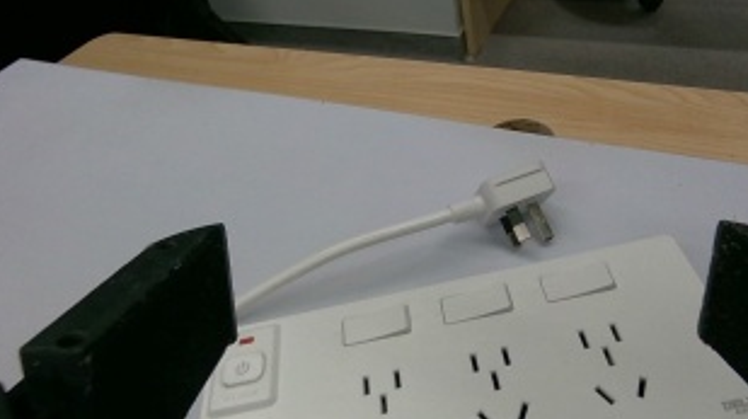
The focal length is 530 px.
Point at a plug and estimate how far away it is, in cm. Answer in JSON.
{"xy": [511, 192], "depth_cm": 25.7}
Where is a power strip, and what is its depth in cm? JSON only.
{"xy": [526, 381], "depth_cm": 19.8}
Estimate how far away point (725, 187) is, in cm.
27.7
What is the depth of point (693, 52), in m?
1.39
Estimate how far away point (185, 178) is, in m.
0.37
